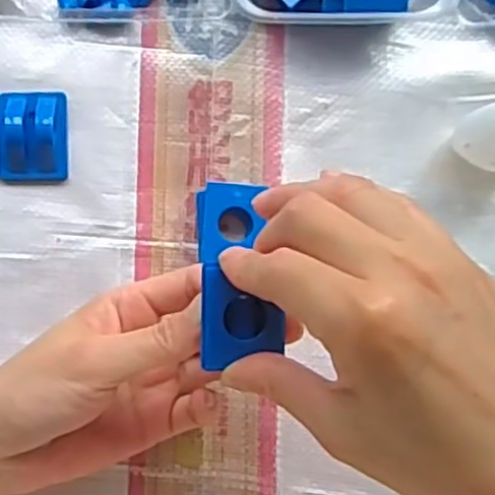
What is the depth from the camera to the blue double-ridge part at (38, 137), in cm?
36.8
